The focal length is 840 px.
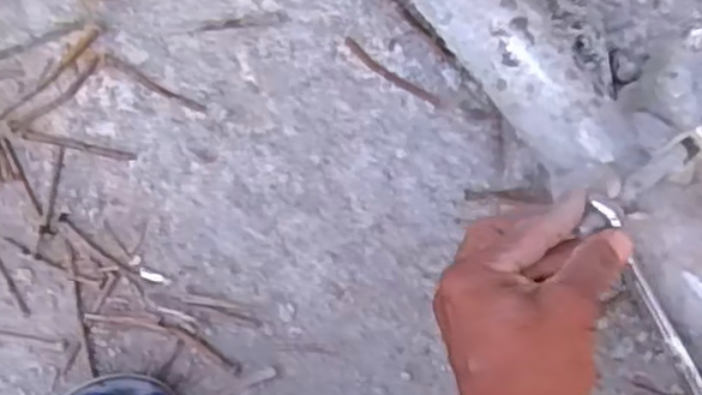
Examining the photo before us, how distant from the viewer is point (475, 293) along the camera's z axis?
39.7 centimetres

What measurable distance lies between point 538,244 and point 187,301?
0.235 meters

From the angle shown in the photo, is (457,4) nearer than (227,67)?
Yes

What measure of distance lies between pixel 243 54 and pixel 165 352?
20.1 cm

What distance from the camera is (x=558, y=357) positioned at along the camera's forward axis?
381 mm

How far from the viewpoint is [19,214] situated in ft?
1.732

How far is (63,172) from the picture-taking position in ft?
1.749

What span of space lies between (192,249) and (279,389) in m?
0.108

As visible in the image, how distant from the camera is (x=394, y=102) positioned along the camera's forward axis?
557 mm

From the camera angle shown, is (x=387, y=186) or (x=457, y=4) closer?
(x=457, y=4)

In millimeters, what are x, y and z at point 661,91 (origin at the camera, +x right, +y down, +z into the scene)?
(160, -54, 469)

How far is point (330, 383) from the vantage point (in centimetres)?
54.3

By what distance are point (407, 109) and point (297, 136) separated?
0.241ft

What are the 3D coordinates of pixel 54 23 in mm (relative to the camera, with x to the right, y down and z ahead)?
(-194, -114, 534)

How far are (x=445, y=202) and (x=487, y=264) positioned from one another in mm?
157

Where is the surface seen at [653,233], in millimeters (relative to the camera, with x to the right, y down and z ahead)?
(157, 20, 466)

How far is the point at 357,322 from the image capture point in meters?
0.549

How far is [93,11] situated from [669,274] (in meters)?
0.378

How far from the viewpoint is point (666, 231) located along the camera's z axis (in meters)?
0.465

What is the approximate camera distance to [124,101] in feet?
1.768
